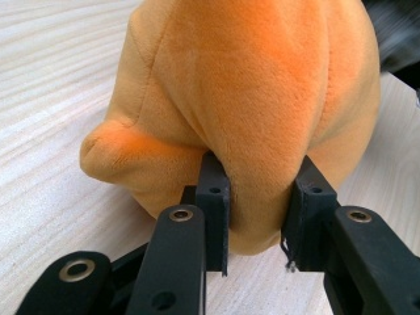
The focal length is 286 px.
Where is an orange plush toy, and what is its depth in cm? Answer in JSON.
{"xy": [246, 99], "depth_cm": 7.8}
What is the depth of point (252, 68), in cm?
7.6
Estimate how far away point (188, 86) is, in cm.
8.4
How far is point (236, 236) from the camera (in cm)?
9.3
